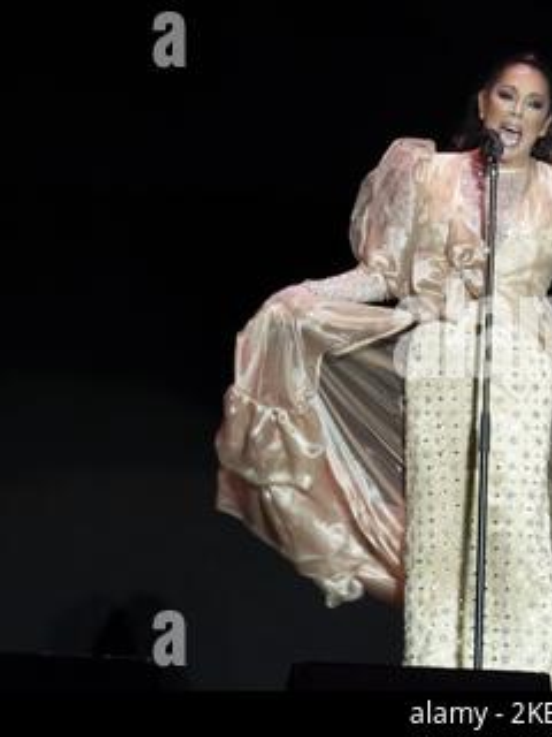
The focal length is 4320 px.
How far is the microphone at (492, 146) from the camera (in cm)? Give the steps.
Edges: (491, 129), (491, 163)
Physical span across the line of sight ≈ 8.1 cm
Apparent span = 163 − 129 = 34 px
Distance = focal length × physical span ÷ apparent span = 4320 × 8.1 ÷ 34 = 1029.2 cm
